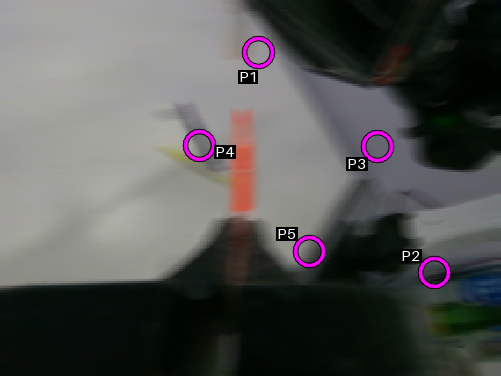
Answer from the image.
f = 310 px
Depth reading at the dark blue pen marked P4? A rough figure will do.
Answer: 0.45 m.
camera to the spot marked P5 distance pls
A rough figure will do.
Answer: 0.53 m.
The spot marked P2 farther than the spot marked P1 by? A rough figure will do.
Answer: 0.13 m.
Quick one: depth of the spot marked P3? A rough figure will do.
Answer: 0.75 m.
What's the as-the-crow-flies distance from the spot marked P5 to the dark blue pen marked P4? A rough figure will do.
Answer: 0.26 m.
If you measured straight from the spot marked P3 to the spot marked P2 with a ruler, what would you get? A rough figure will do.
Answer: 0.36 m.
